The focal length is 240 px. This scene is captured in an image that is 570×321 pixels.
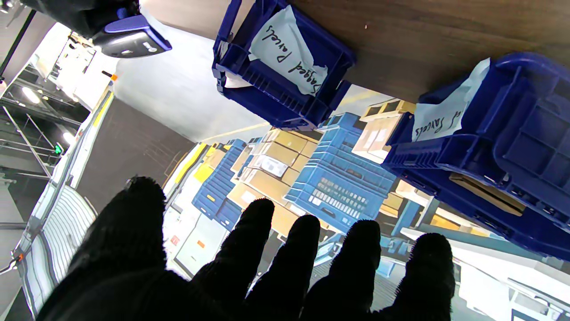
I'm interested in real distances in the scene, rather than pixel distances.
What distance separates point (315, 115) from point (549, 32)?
256mm

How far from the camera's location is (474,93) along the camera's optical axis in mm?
267

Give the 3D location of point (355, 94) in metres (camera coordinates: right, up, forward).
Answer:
(0.192, 0.163, 0.568)

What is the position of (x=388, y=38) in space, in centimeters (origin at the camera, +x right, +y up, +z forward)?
(15.9, 17.4, 33.5)

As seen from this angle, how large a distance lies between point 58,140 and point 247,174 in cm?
491.0

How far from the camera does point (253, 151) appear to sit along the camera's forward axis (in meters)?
0.65

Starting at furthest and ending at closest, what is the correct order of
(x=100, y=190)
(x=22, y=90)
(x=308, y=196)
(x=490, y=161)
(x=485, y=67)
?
(x=22, y=90)
(x=100, y=190)
(x=308, y=196)
(x=485, y=67)
(x=490, y=161)

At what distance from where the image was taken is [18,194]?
2610mm

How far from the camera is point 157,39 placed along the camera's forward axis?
0.32 m

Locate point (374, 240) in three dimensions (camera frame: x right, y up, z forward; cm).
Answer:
(4.7, -3.5, 11.2)

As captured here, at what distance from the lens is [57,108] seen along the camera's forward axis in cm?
415.2

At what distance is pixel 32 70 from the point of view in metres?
4.12

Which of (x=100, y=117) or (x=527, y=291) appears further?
(x=100, y=117)

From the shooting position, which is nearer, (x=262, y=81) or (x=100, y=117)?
(x=262, y=81)

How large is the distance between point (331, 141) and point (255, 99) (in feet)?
0.71

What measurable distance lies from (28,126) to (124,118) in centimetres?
453.3

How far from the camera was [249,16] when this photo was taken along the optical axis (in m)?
0.37

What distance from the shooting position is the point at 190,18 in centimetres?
69.2

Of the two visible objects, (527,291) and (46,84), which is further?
(46,84)

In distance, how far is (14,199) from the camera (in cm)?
250.7

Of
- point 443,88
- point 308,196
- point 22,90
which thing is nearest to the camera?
point 443,88

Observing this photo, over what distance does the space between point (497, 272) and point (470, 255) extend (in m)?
0.04

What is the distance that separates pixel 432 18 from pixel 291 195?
395 mm
